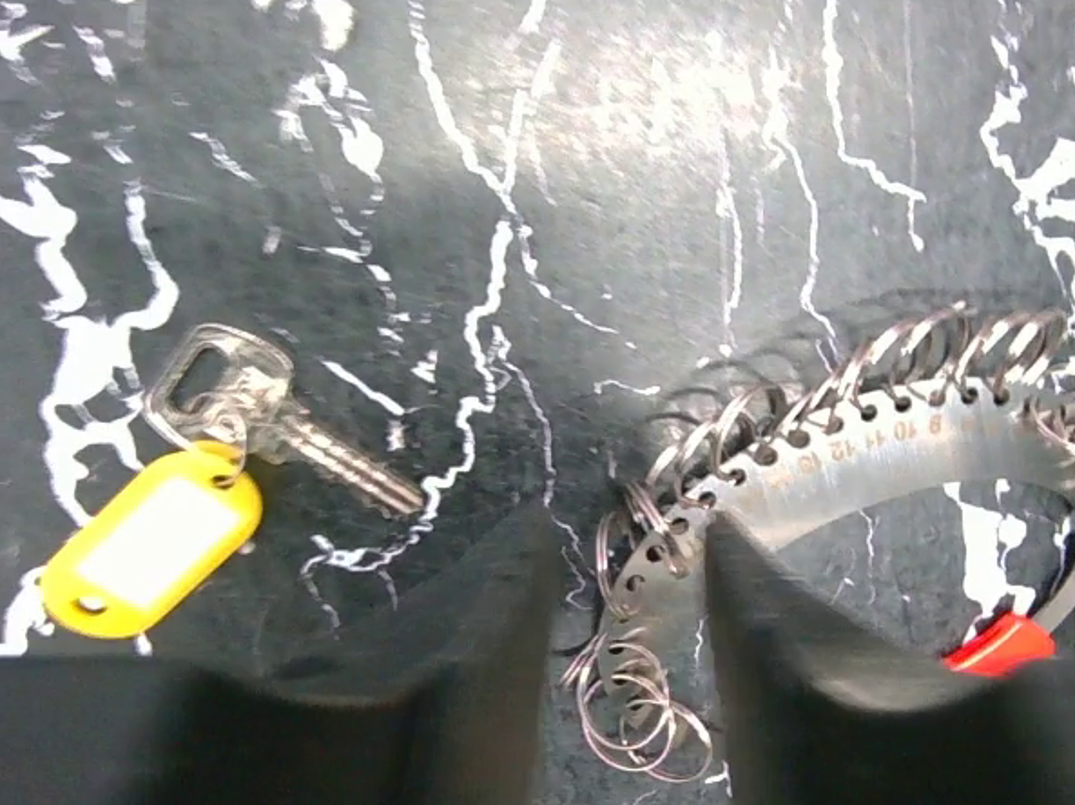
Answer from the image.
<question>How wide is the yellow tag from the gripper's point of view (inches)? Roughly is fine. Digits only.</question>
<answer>1</answer>
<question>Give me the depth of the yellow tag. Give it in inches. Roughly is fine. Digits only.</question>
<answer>6</answer>
